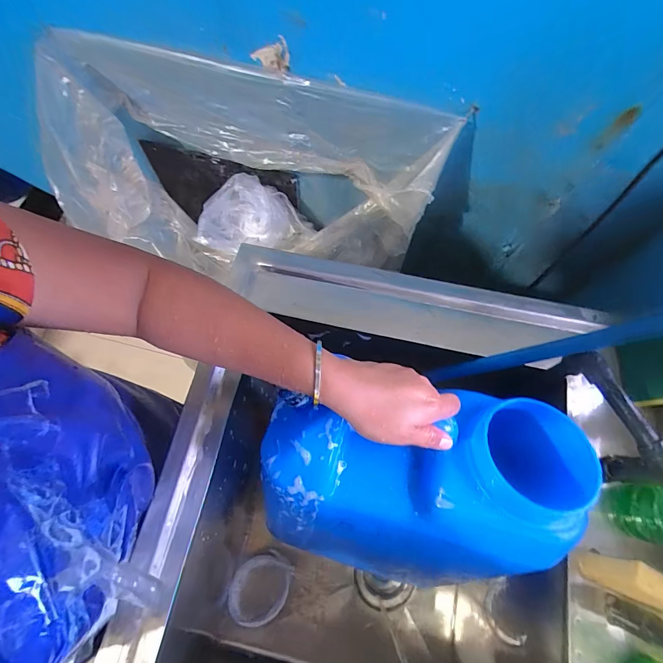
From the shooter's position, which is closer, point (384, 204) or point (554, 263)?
point (384, 204)

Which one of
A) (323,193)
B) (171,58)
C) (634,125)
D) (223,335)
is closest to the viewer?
(223,335)

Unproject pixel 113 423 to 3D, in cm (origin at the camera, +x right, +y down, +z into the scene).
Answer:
(-18.5, 7.8, 32.0)

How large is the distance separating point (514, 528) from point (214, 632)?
639 millimetres

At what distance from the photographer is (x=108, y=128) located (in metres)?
0.608

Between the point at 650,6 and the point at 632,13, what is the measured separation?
13mm

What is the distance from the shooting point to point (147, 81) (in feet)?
1.912

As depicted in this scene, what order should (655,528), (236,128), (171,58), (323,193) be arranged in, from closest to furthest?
(655,528)
(171,58)
(236,128)
(323,193)

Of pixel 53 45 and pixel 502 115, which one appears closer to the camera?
pixel 502 115

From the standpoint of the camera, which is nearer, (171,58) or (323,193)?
(171,58)

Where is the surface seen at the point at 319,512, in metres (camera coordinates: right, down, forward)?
(-0.013, 0.190, 0.396)

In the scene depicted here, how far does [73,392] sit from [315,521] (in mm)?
280

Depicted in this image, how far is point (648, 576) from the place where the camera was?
36.1 centimetres

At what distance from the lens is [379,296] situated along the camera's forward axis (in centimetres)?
55.0

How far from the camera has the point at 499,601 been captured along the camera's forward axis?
691 millimetres

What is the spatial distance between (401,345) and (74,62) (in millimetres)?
666

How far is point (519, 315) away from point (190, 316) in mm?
437

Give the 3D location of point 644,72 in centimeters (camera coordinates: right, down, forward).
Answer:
(33.4, -27.6, 40.1)

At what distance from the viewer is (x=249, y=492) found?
2.566 feet

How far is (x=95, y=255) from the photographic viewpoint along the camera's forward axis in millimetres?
313

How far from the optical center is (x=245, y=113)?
577 mm

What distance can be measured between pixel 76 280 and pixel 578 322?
585mm

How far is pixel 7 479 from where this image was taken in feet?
0.687
